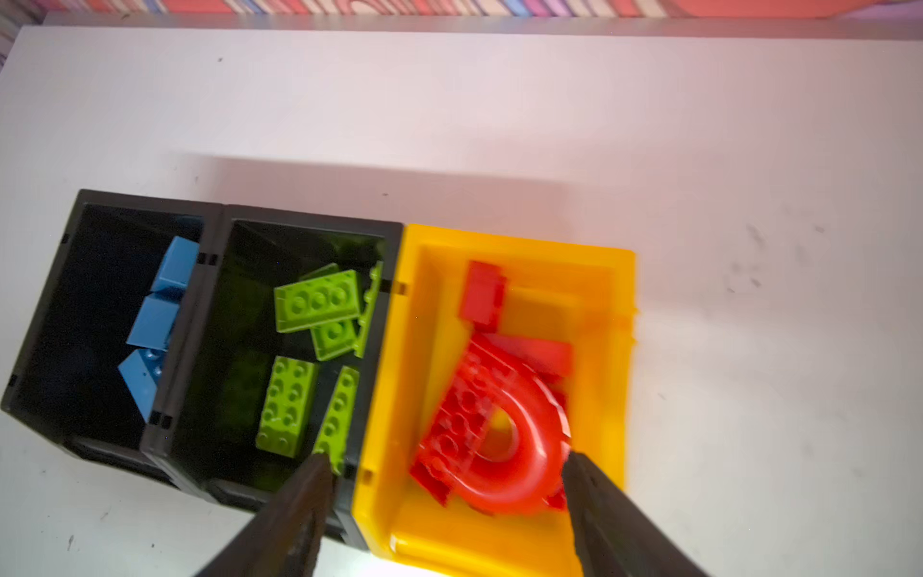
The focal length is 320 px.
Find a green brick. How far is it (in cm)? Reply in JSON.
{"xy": [315, 301], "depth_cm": 24.1}
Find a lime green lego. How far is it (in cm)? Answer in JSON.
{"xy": [290, 393], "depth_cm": 24.0}
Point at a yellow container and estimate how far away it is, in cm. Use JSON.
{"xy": [572, 285], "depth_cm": 18.2}
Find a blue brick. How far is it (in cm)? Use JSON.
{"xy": [149, 335], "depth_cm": 22.6}
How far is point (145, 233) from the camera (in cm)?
25.8
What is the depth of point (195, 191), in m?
0.31
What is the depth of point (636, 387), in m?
0.22
